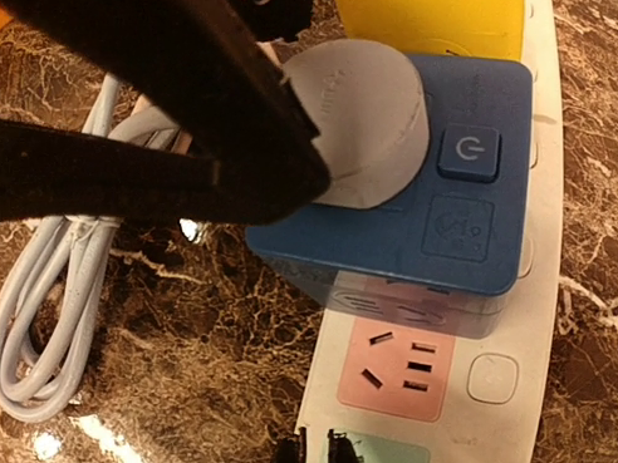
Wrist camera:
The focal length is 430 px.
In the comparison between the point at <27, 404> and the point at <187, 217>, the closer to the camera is the point at <187, 217>.
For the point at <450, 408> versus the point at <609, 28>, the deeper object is the point at <609, 28>.
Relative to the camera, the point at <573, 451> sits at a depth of 0.147 m.
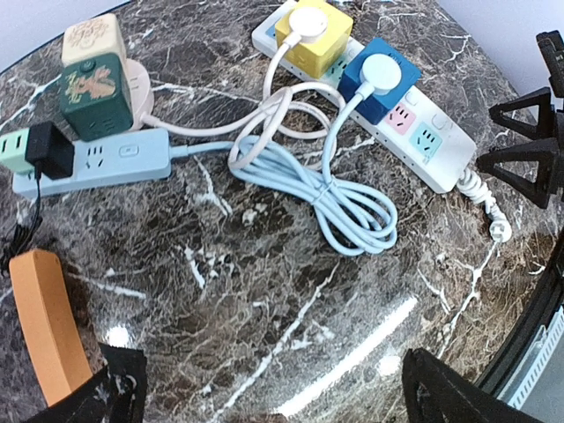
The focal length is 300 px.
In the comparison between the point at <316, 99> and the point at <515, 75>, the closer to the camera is the point at <316, 99>.
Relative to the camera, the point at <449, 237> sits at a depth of 0.324 m.
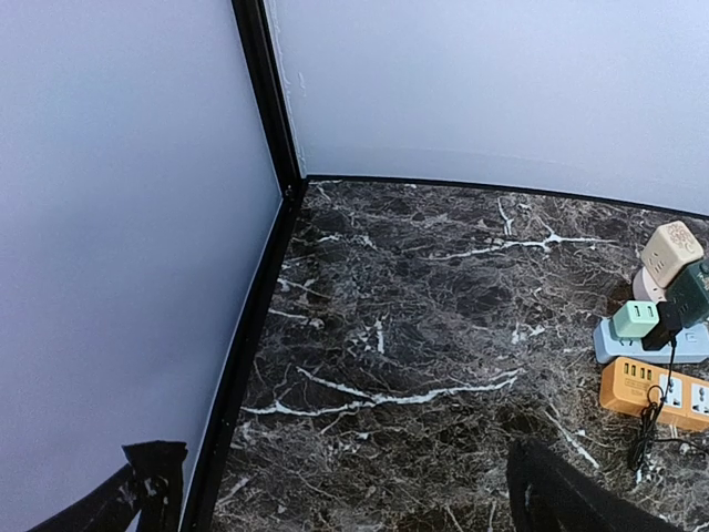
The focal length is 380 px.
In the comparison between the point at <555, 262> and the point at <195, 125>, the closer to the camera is the point at <195, 125>.
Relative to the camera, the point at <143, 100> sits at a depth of 0.264 m.
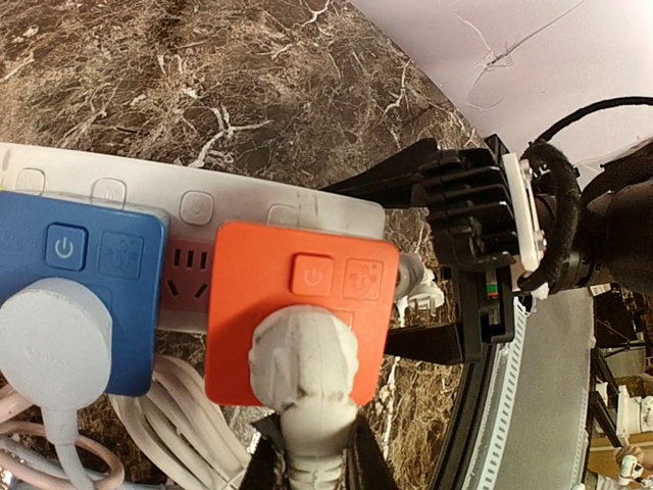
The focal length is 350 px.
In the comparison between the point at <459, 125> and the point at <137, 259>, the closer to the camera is the point at <137, 259>.
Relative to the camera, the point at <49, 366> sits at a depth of 0.076 m.
